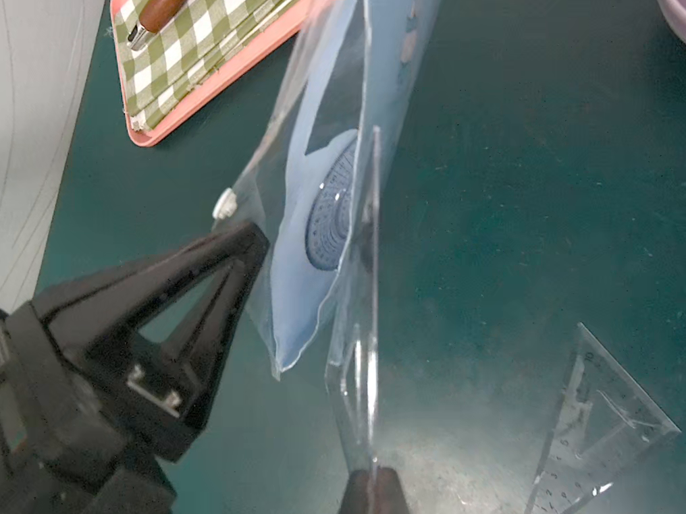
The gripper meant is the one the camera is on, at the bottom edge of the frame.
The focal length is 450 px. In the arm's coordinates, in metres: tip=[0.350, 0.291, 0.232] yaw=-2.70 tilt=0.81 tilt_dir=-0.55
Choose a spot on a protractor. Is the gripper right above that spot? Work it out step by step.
Protractor: pixel (329, 215)
Where the gripper would land: (540, 393)
Error right in the image ~ -0.059 m
Error up in the image ~ 0.080 m
Image right, in the arm's axes = (cos(yaw), sin(yaw)) = (cos(-2.70), sin(-2.70)) = (-0.904, -0.427)
Image up, in the arm's axes = (-sin(yaw), cos(yaw)) = (0.427, -0.904)
Move = error right * image right + error up * image up = -0.059 * (-0.904, -0.427) + 0.080 * (0.427, -0.904) = (0.087, -0.047) m
Target = tip + move = (0.350, 0.291) + (0.087, -0.047) = (0.437, 0.244) m
Length of the move = sqrt(0.087**2 + (-0.047)**2) = 0.099 m
Lined up (within 0.02 m)? 0.099 >= 0.02, so no
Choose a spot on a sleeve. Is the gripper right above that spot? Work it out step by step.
Sleeve: pixel (265, 173)
Where the gripper would land: (540, 393)
Error right in the image ~ -0.067 m
Error up in the image ~ 0.089 m
Image right, in the arm's axes = (cos(yaw), sin(yaw)) = (cos(-2.70), sin(-2.70)) = (-0.904, -0.427)
Image up, in the arm's axes = (-sin(yaw), cos(yaw)) = (0.427, -0.904)
Move = error right * image right + error up * image up = -0.067 * (-0.904, -0.427) + 0.089 * (0.427, -0.904) = (0.099, -0.052) m
Target = tip + move = (0.350, 0.291) + (0.099, -0.052) = (0.449, 0.239) m
Length of the move = sqrt(0.099**2 + (-0.052)**2) = 0.112 m
Lined up (within 0.02 m)? 0.112 >= 0.02, so no
